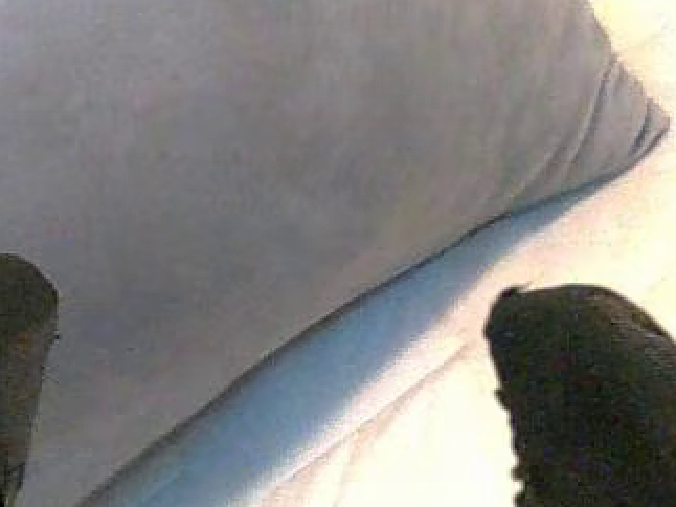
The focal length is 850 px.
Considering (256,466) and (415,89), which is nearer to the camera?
(415,89)

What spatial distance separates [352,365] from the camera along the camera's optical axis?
0.996 feet

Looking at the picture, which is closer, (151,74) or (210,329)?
(151,74)

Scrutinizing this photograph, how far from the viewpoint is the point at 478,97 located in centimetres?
25.6

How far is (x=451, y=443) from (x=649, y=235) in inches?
3.71

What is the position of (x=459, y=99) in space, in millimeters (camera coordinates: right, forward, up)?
(34, 252, 45)

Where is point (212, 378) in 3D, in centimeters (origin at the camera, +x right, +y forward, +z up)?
(-3.7, 24.8, -3.7)

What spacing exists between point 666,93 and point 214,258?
198 millimetres

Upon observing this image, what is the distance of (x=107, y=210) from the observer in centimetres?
19.5

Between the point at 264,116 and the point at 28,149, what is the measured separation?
0.060m

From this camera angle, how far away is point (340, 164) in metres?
0.231

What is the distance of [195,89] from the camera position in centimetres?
20.1

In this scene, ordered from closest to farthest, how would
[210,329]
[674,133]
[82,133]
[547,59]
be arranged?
[82,133], [210,329], [547,59], [674,133]

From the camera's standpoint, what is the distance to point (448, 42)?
243 millimetres

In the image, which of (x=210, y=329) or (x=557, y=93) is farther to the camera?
(x=557, y=93)

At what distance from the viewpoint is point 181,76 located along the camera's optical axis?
19.9cm

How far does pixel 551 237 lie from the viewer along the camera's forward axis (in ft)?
1.013

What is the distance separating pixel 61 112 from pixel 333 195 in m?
0.080

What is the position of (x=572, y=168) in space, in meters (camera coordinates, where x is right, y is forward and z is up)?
(0.078, 0.301, 0.029)

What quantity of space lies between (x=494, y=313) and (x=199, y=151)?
0.117m

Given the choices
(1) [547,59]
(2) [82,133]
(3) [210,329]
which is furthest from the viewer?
(1) [547,59]

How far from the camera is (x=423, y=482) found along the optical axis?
0.266 meters

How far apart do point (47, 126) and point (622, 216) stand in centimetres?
19.9
